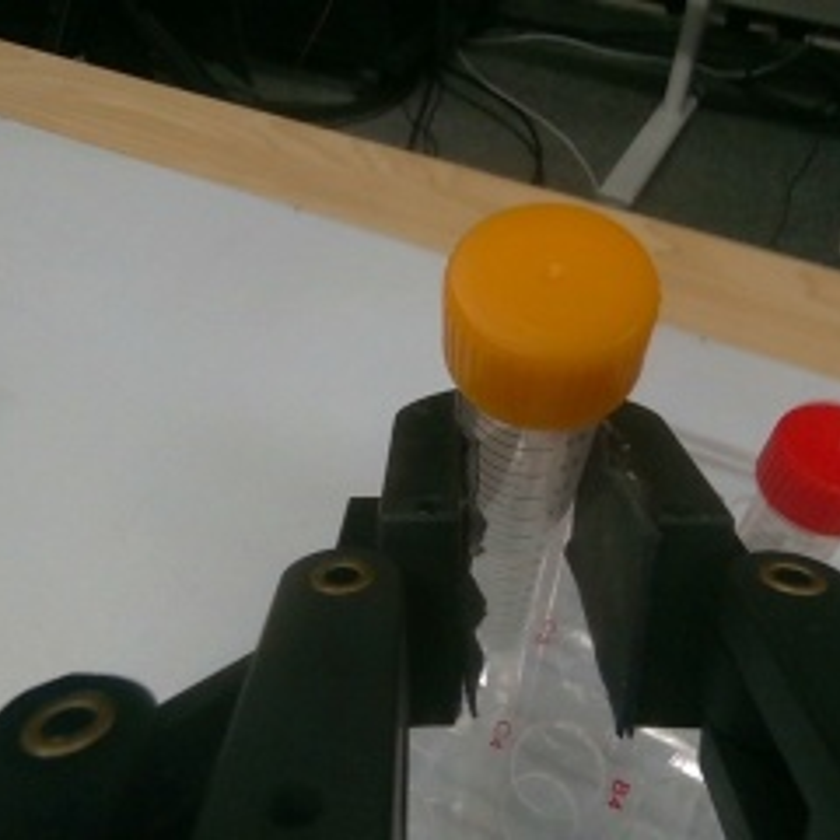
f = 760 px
How much is the width of the orange cap at column 551, row 316? I need it in m. Format: JSON
=> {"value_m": 0.016}
For this photo, is the orange cap at column 551, row 316 or the red-capped tube at column 831, row 470 closer to the camera? Format: JSON
=> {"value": "orange cap"}
